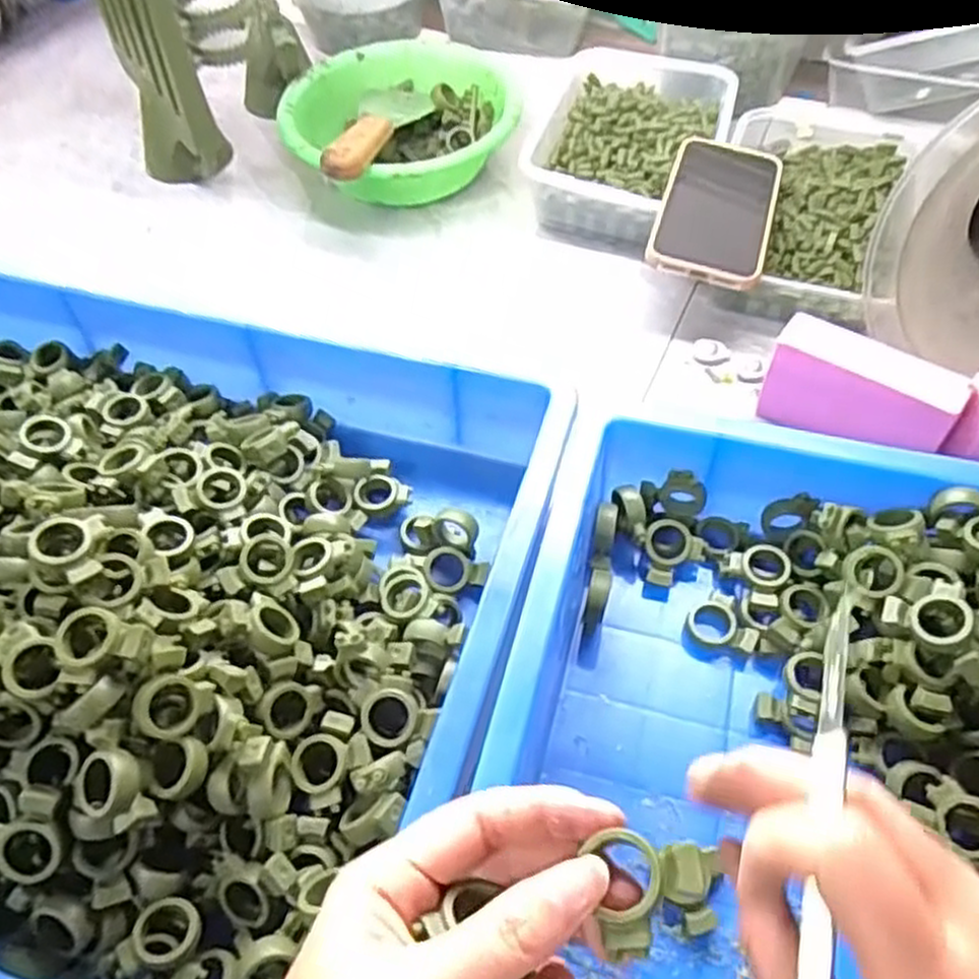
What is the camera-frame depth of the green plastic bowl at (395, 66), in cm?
69.6
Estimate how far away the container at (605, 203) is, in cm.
68.7
